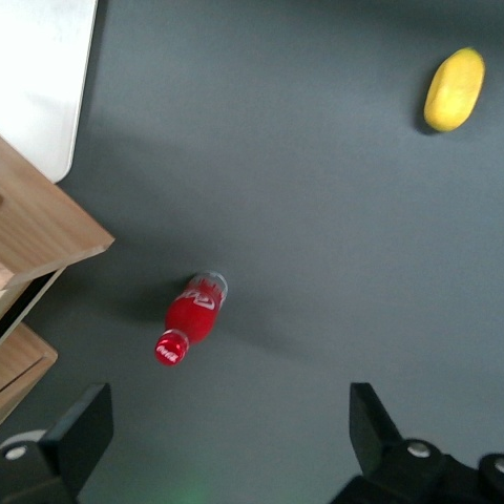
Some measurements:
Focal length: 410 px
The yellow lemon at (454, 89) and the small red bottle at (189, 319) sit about 37.1 centimetres from each other.
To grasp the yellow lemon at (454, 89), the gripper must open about 5.3 centimetres.
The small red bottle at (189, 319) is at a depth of 41.7 centimetres.
